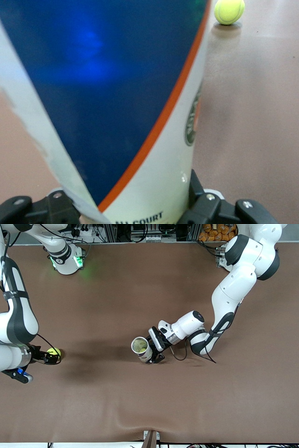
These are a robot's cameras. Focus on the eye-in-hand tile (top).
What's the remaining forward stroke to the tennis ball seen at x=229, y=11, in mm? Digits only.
280

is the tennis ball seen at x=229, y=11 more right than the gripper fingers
Yes

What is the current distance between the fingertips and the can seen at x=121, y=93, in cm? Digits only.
12.8

